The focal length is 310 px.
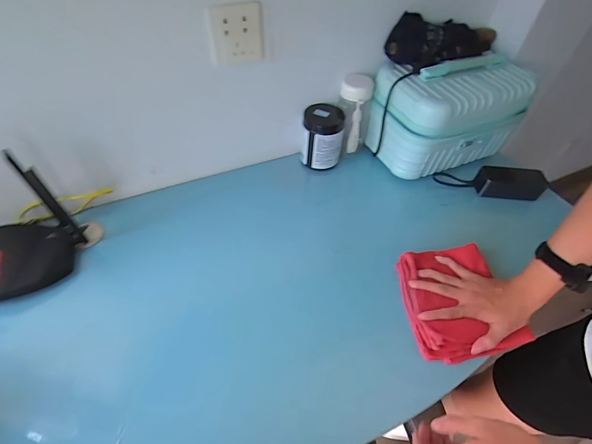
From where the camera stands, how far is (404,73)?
613mm

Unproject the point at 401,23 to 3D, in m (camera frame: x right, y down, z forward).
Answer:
(0.193, -0.362, 0.572)

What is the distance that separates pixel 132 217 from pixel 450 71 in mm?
680

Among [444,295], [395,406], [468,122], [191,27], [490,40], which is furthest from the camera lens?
[395,406]

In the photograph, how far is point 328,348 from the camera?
2.560 feet

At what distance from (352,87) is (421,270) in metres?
0.376

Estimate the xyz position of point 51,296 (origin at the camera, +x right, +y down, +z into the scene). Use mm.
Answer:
(-434, 132, 555)

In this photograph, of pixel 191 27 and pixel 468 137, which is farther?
pixel 468 137

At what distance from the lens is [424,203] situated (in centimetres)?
69.4

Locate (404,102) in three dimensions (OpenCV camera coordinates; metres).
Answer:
(0.204, -0.226, 0.589)

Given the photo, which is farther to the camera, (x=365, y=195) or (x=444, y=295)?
(x=365, y=195)

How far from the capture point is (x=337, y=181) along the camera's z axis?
0.729m

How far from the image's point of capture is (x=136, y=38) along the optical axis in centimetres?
44.5

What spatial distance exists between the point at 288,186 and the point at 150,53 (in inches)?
14.36

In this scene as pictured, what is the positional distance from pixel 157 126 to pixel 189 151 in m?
0.081

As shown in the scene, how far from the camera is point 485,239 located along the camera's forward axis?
2.114ft

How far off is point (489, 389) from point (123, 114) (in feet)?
2.753

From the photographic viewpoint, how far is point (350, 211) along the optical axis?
29.17 inches

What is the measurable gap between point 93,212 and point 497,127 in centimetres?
82.3

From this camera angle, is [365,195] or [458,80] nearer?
[458,80]

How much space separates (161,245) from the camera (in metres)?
0.659

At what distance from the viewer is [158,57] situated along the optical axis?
47.6 centimetres

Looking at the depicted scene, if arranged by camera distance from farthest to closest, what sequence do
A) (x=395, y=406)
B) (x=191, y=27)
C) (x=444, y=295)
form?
(x=395, y=406), (x=444, y=295), (x=191, y=27)
